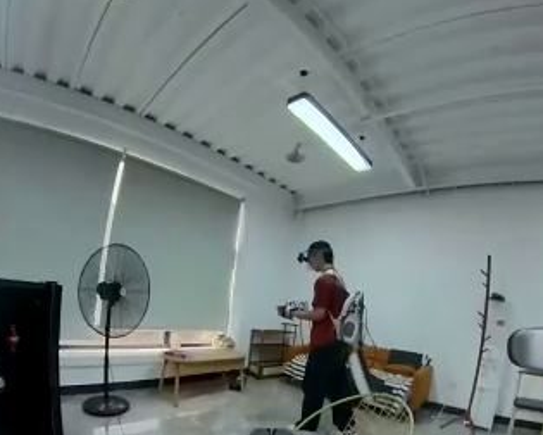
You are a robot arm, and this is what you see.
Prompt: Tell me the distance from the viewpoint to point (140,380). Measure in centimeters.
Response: I'd say 214.8 centimeters.

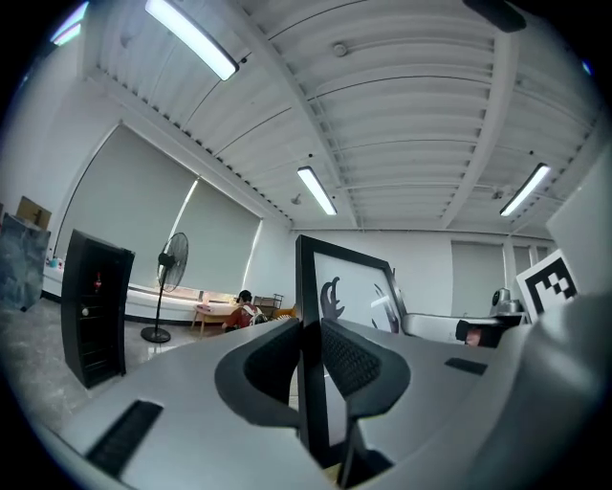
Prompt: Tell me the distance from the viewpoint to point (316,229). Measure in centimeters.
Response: I'd say 375.4 centimeters.

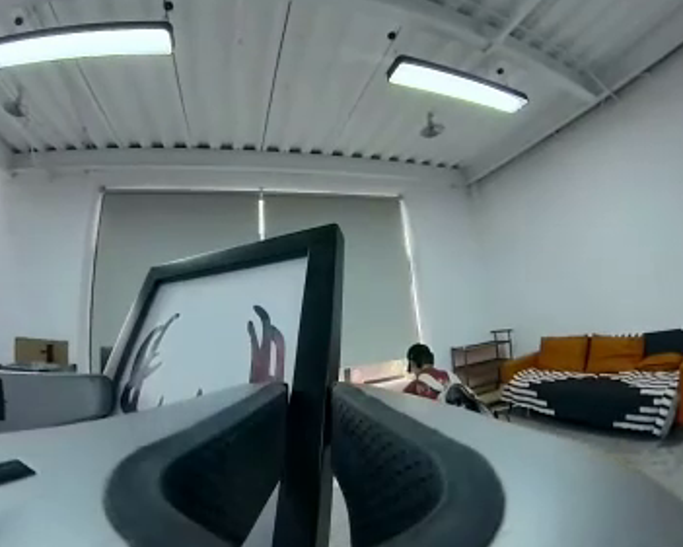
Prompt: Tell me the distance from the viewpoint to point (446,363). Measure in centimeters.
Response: I'd say 323.6 centimeters.

